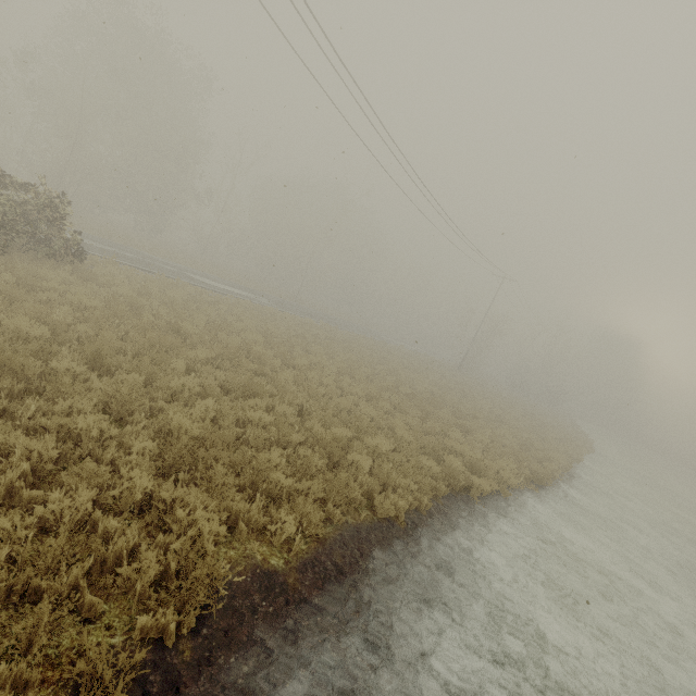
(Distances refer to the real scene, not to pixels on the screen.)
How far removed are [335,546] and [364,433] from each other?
4.26 meters

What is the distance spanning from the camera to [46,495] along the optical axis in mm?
4094

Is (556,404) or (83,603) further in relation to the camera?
(556,404)

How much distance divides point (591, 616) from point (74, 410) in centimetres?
1025

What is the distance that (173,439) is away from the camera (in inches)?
234

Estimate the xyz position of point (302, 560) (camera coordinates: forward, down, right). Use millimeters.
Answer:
(4965, 3033, -644)

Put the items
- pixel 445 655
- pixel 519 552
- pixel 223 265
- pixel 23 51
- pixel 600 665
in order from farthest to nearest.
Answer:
pixel 223 265
pixel 23 51
pixel 519 552
pixel 600 665
pixel 445 655

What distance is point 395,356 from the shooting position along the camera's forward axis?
2758 centimetres

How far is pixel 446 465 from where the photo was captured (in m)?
9.83

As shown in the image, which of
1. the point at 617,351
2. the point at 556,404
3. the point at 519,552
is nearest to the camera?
the point at 519,552

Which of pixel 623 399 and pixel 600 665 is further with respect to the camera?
pixel 623 399

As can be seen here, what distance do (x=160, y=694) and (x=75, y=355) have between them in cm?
622

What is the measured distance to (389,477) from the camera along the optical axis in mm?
7898

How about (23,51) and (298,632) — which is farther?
(23,51)

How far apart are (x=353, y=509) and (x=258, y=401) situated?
3175 millimetres

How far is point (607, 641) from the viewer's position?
21.3 feet

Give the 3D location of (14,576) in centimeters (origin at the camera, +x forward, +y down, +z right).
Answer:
(330, 217, -317)

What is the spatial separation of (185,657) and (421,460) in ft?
22.1

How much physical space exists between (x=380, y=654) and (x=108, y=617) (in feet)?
9.99

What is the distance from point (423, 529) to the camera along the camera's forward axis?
7.10m
